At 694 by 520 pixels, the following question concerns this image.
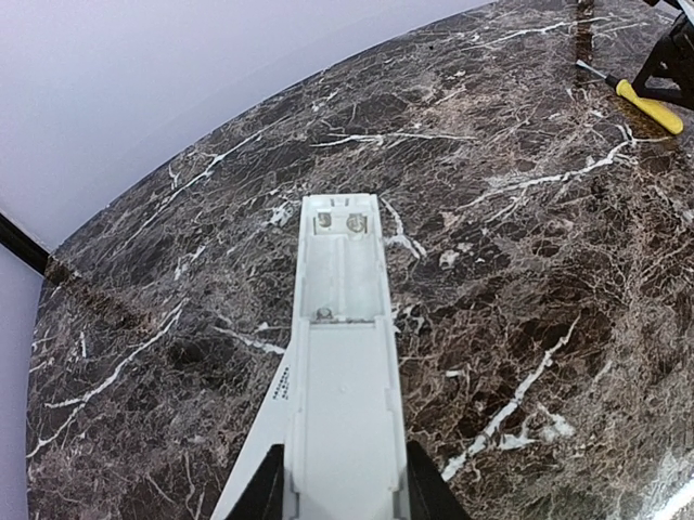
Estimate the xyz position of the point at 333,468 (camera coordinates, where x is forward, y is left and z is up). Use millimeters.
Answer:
(76, 1, -47)

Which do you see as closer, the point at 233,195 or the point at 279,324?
the point at 279,324

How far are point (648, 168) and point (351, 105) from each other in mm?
317

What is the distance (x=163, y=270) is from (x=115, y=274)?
8.6 centimetres

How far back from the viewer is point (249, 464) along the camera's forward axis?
0.692 feet

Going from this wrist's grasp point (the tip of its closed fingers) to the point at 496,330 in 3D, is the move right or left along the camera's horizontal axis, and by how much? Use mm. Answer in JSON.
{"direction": "right", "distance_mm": 95}

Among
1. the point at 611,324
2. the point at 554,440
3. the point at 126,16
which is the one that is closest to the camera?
the point at 554,440

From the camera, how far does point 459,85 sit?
36.4 cm

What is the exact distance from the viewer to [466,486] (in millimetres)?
168

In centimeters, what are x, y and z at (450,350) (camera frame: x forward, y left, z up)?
(21.7, -6.9, -5.4)

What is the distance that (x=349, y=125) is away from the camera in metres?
0.382

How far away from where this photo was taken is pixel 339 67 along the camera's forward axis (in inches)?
18.67

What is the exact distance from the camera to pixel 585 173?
0.249 meters

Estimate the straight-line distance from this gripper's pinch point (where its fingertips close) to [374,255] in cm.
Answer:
6.6

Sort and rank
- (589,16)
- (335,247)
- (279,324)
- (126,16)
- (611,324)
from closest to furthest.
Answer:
(335,247) < (611,324) < (279,324) < (126,16) < (589,16)

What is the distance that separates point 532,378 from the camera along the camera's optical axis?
0.188 meters

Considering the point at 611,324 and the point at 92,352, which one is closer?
the point at 611,324

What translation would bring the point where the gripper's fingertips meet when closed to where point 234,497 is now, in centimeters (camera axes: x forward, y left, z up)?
(10.8, 6.9, -9.9)

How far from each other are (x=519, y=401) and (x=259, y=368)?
17.3 cm

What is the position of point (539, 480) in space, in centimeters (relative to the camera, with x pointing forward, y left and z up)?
(15.5, -10.8, -11.7)

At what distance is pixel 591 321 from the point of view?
0.628 feet

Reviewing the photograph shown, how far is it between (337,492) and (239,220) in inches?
12.23

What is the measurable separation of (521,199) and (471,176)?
0.048 m

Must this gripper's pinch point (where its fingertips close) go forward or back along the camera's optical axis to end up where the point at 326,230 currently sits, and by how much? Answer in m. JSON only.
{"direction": "forward", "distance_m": 0.042}

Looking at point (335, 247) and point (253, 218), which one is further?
point (253, 218)

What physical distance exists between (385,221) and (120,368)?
0.275 meters

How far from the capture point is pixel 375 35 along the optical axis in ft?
1.641
